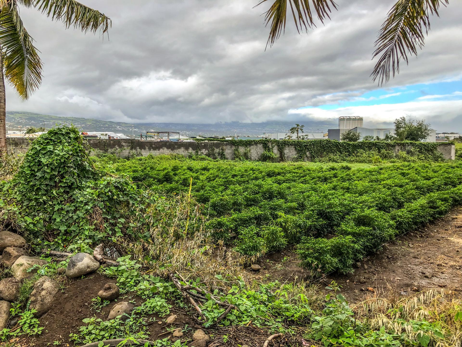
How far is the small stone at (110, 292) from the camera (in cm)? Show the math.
Endpoints: (97, 293), (119, 293)
Actual size ≈ 23.2 cm
Size in the image = 119 - 97 = 22 px
Focal length ≈ 280 px
Depth = focal length · actual size / size in the image = 280 · 23.2 / 22 = 295.3 cm
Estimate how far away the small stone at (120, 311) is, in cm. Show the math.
Endpoints: (107, 319), (134, 305)
Actual size ≈ 29.6 cm
Size in the image = √((134 - 107)² + (319 - 305)²) = 30 px
Depth = focal length · actual size / size in the image = 280 · 29.6 / 30 = 276.3 cm
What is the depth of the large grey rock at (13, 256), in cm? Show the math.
Endpoints: (1, 255), (27, 255)
Actual size ≈ 32.9 cm
Size in the image = 27 - 1 = 26 px
Depth = focal length · actual size / size in the image = 280 · 32.9 / 26 = 354.3 cm
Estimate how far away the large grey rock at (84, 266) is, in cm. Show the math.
Endpoints: (65, 274), (99, 262)
Actual size ≈ 41.7 cm
Size in the image = √((99 - 65)² + (274 - 262)²) = 36 px
Depth = focal length · actual size / size in the image = 280 · 41.7 / 36 = 324.3 cm
